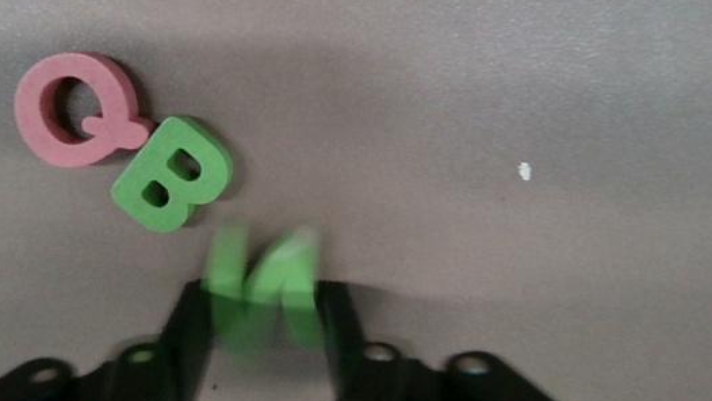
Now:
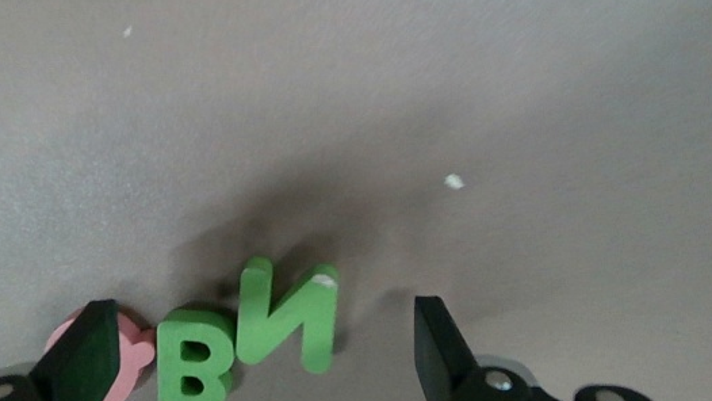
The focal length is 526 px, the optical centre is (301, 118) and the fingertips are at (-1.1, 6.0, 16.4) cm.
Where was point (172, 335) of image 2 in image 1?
[174, 136]
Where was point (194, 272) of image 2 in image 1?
[231, 94]
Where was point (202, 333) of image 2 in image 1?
[205, 154]
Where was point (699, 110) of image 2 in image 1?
out of view
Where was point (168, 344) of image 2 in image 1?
[163, 142]
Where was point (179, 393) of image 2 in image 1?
[138, 193]
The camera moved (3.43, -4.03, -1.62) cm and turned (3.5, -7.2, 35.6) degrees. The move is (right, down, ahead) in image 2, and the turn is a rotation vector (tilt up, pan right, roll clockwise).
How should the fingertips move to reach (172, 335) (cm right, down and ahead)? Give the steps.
Same point in image 1: (174, 136)
Lens distortion: small
Corrected for the turn = (174, 136) rotated by (-3.5, 7.2, -35.6) degrees = (281, 216)
Parallax in y = 216 - 335 = -119 px
Pixels from centre = 216 - 118 = 98 px
Depth = (focal length × move down - pixels from centre × move ahead) / parallax = (526 × (-4.03) - 98 × (-1.62)) / (-119) = (-2119.78 - (-158.76)) / (-119) = -1961.02 / (-119) = 16.5 cm
Right of the camera = (x - centre x) × depth / focal length = (172 - 301) × 16.5 / 526 = -4.0 cm
Down from the camera = (y - centre y) × depth / focal length = (335 - 118) × 16.5 / 526 = 6.8 cm
Offset = (right, down, depth) - fingertips = (-4.0, 6.8, 16.5) - (-1.1, 6.0, 16.4) = (-2.9, 0.8, 0.1) cm
Between the fingers? maybe
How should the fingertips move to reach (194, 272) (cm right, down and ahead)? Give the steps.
Same point in image 1: (231, 94)
Lens distortion: small
Corrected for the turn = (231, 94) rotated by (-3.5, 7.2, -35.6) degrees = (302, 149)
Parallax in y = 149 - 272 = -123 px
Pixels from centre = 149 - 118 = 31 px
Depth = (focal length × move down - pixels from centre × move ahead) / parallax = (526 × (-4.03) - 31 × (-1.62)) / (-123) = (-2119.78 - (-50.22)) / (-123) = -2069.56 / (-123) = 16.8 cm
Right of the camera = (x - centre x) × depth / focal length = (194 - 301) × 16.8 / 526 = -3.4 cm
Down from the camera = (y - centre y) × depth / focal length = (272 - 118) × 16.8 / 526 = 4.9 cm
Offset = (right, down, depth) - fingertips = (-3.4, 4.9, 16.8) - (-1.1, 6.0, 16.4) = (-2.3, -1.1, 0.4) cm
Between the fingers? maybe
